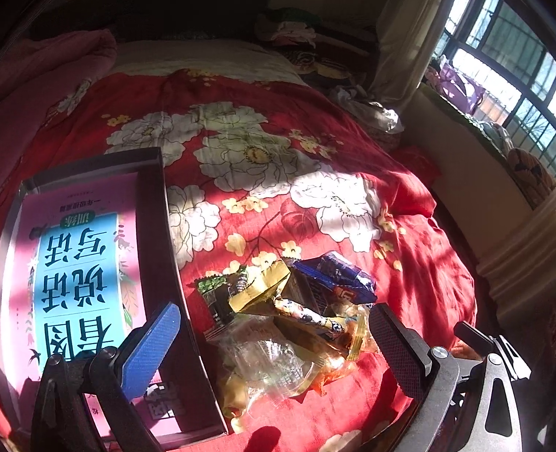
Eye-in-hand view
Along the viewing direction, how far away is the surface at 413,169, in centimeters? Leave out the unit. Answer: 127.1
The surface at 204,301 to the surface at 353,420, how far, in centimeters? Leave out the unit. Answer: 18.3
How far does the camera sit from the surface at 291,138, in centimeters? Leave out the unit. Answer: 36.1
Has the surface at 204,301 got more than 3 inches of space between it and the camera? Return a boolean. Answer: True
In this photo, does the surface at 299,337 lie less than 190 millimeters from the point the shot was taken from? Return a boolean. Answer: True
